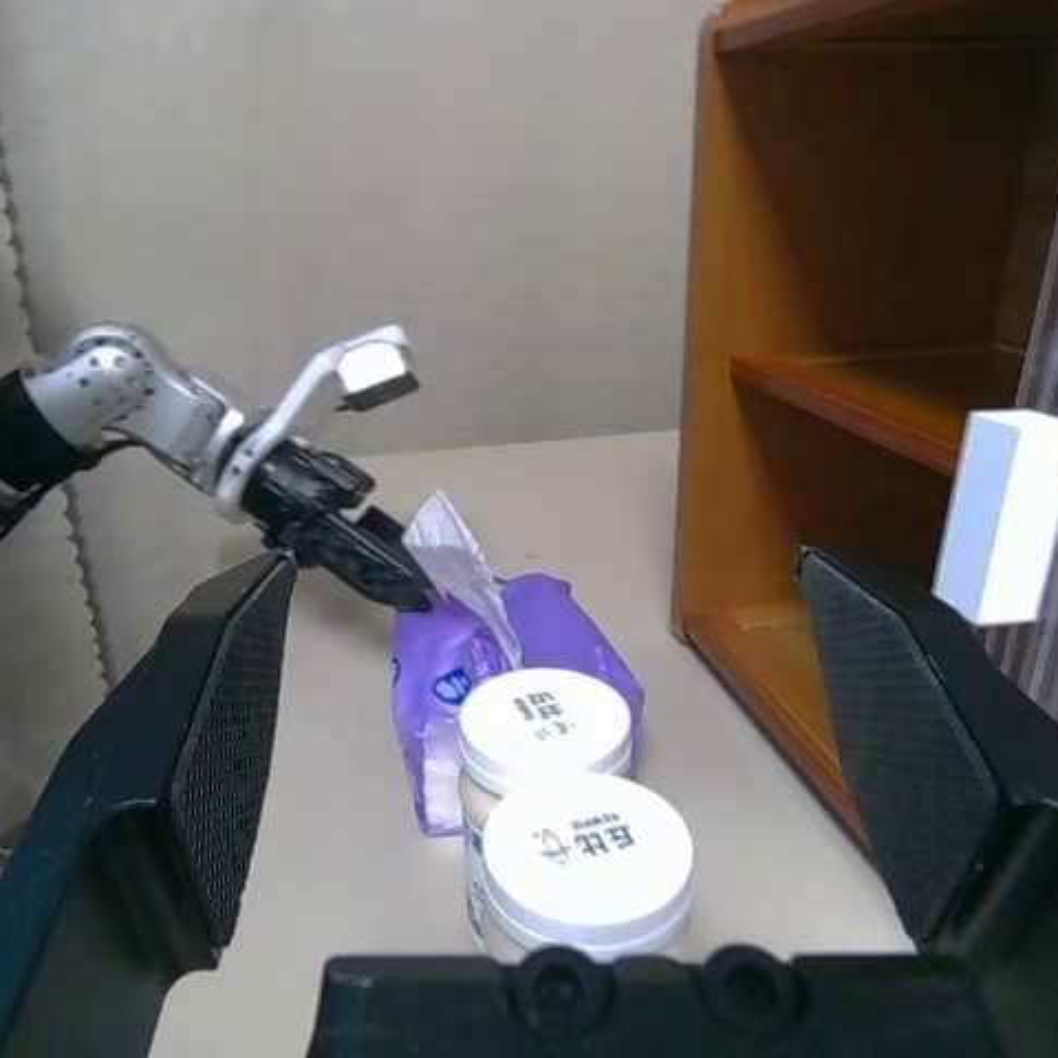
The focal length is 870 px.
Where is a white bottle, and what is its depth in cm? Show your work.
Position in the image: (589, 854)
Opposite edges: (486, 868), (693, 868)
Span in pixels = 693 - 486 = 207 px
Real span ≈ 5.0 cm
Depth = focal length · real span / span in pixels = 870 · 5.0 / 207 = 21.0 cm
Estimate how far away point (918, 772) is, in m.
0.08
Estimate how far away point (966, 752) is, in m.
0.07
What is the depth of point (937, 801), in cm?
7.6
